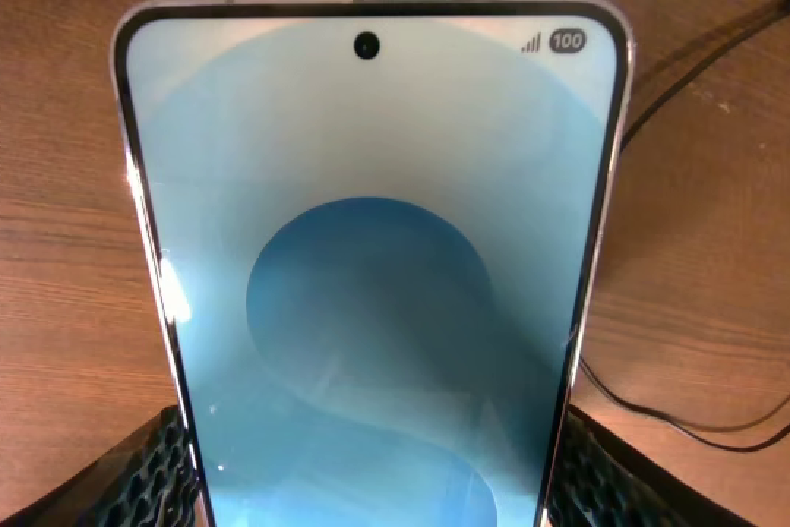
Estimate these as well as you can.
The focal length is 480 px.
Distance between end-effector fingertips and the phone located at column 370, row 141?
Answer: 5.8 cm.
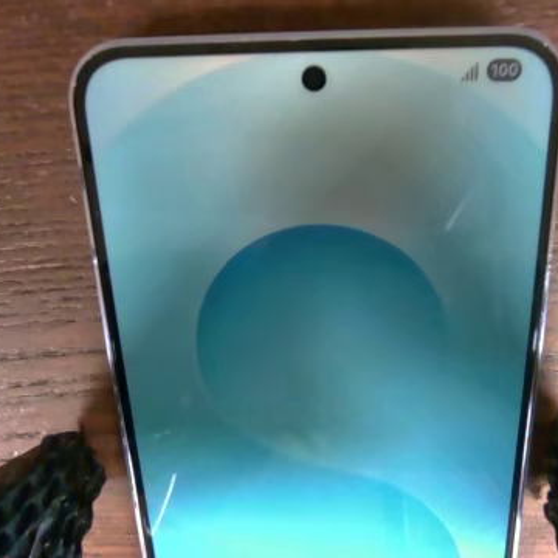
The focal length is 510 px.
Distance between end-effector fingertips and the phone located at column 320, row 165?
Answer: 5.4 cm.
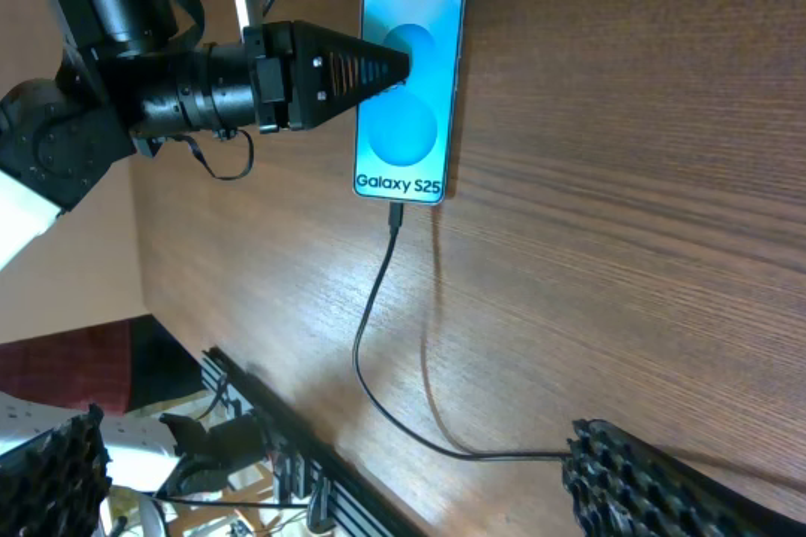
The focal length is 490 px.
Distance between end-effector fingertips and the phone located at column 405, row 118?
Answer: 31.1 cm.
